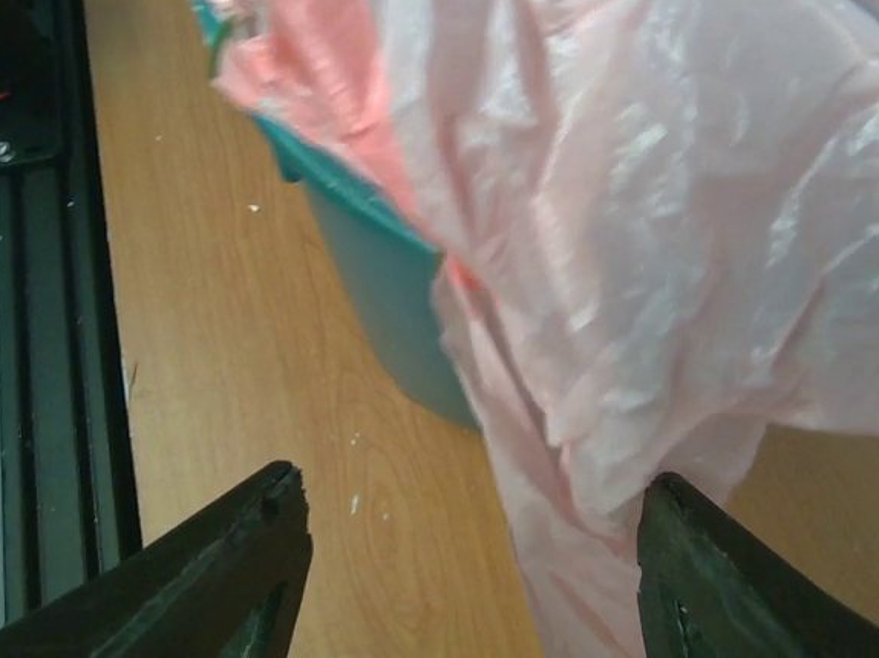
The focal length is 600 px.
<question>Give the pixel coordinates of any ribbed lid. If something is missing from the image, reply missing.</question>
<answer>missing</answer>
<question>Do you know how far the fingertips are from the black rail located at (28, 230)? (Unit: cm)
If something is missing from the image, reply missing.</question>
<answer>~42.8 centimeters</answer>
